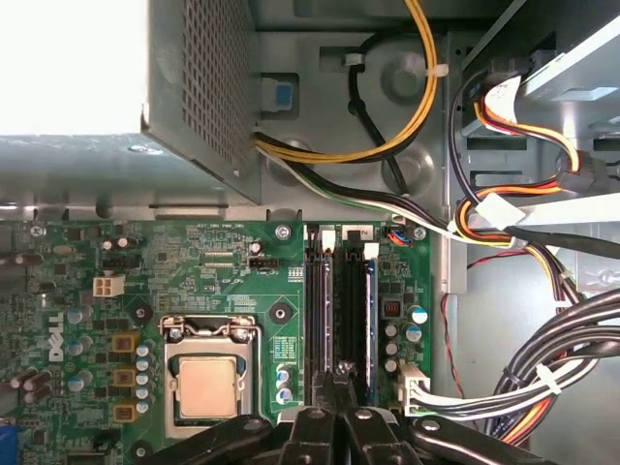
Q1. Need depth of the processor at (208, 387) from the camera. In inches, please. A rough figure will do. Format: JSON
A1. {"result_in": 8}

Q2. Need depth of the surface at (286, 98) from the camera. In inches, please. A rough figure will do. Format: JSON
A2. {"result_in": 8}

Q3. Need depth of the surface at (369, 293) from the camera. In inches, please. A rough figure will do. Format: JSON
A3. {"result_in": 7}

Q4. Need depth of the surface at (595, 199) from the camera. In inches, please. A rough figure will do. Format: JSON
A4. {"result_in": 4}

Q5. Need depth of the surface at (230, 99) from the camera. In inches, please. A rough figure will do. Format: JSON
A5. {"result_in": 5}

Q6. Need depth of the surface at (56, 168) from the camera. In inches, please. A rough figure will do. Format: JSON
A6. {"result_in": 4}

